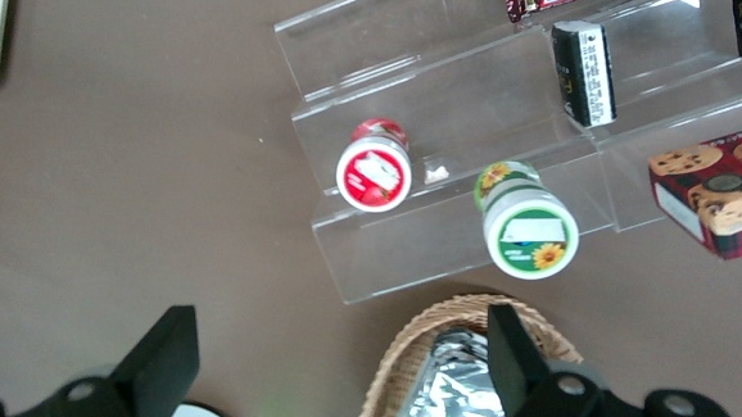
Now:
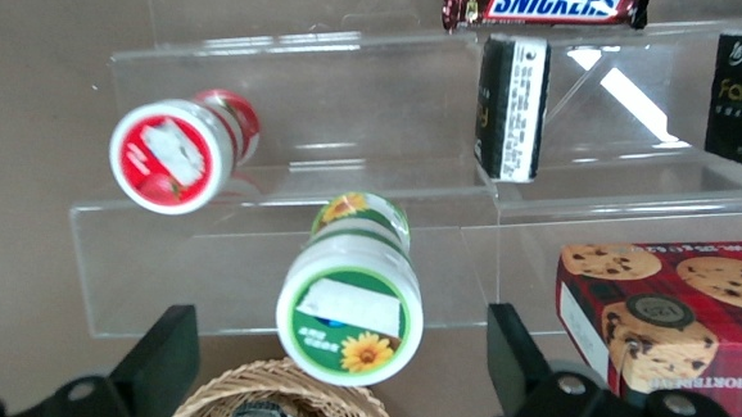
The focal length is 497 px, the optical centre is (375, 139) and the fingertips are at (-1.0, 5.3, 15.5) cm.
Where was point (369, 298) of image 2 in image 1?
[542, 223]
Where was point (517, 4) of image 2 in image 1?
out of view
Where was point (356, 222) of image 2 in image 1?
[511, 182]
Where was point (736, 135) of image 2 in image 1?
out of view
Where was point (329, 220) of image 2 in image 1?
[490, 186]
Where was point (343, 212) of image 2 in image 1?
[497, 178]
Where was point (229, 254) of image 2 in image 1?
[421, 227]
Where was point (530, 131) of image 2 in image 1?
[605, 87]
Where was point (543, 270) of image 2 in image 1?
[638, 178]
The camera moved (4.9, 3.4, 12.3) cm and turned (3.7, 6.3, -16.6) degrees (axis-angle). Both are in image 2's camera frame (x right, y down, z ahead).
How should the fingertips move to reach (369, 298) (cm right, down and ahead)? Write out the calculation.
Match in image 1: (542, 223)
Lens distortion: small
With the camera's turn undone = (542, 223) rotated by (-3.7, -6.3, 16.6) degrees = (451, 289)
Disparity in x = 451 - 369 = 82 px
Pixels from centre = 451 - 375 = 76 px
Depth = (focal length * move right - pixels from centre * move ahead) / disparity = (497 * 4.9 - 76 * 12.3) / 82 = (2435.3 - 934.8) / 82 = 1500.5 / 82 = 18.3 cm
Right of the camera = (x - centre x) * depth / focal length = (369 - 375) * 18.3 / 497 = -0.2 cm
Down from the camera = (y - centre y) * depth / focal length = (298 - 139) * 18.3 / 497 = 5.9 cm
From the fingertips = (right, down, depth) - fingertips = (-0.2, 5.9, 18.3) - (-1.0, 5.3, 15.5) = (0.8, 0.6, 2.8) cm
If I closed now, would that point be between the fingertips? no
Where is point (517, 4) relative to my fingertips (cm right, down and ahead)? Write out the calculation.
Match in image 1: out of view, so can't triangulate
Depth by eye ≈ 33.5 cm
Right of the camera ≈ 9.7 cm
Down from the camera ≈ -9.2 cm
From the fingertips = (right, down, depth) - fingertips = (9.7, -9.2, 33.5) - (-1.0, 5.3, 15.5) = (10.7, -14.5, 18.0) cm
If I closed now, would that point be between the fingertips? no
